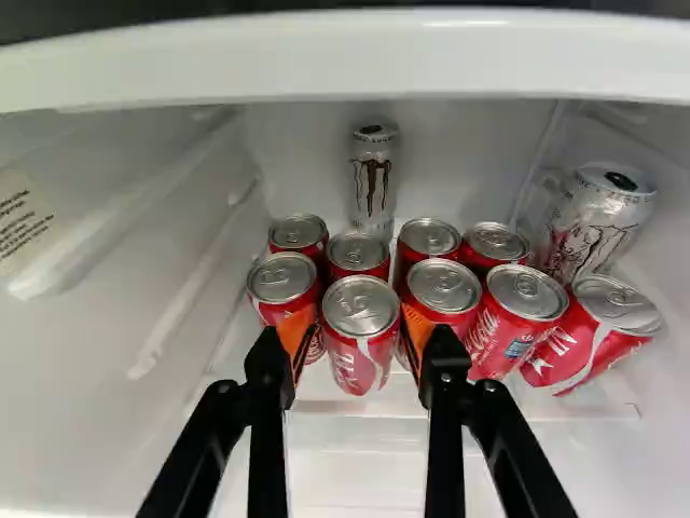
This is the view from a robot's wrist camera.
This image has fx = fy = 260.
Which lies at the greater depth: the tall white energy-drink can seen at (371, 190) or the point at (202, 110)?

the tall white energy-drink can seen at (371, 190)

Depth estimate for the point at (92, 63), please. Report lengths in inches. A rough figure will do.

about 3in

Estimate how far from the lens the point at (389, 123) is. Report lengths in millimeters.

about 317mm

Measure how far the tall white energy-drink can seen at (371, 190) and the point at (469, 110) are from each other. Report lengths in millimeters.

about 151mm

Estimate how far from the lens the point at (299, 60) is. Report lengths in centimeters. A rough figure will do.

about 7cm

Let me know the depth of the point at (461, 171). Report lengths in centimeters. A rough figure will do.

about 35cm

